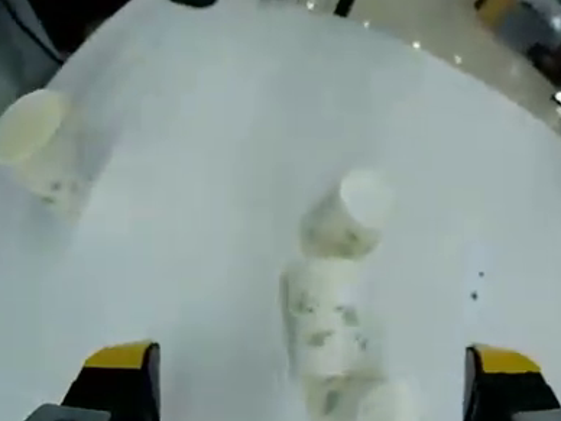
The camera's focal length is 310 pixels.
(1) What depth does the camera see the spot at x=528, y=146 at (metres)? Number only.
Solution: 0.479
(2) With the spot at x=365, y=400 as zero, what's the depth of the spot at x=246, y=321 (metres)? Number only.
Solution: 0.088
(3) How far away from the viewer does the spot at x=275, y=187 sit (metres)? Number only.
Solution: 0.297
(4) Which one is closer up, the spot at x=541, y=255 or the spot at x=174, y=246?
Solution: spot at x=174, y=246
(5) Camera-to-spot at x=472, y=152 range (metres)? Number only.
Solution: 0.403
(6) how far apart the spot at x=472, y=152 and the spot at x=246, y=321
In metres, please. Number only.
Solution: 0.406
